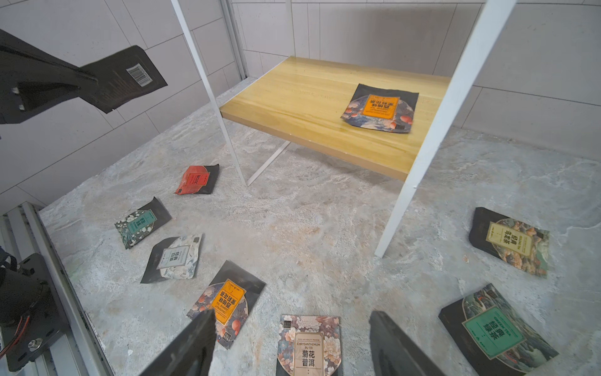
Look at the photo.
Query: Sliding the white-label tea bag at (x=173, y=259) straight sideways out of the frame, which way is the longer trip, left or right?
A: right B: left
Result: A
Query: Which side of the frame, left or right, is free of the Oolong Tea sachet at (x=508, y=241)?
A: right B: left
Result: B
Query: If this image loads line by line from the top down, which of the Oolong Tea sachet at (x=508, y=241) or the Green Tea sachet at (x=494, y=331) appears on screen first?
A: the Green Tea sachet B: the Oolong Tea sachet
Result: B
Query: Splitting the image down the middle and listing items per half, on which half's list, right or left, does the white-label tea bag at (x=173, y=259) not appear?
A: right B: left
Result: A
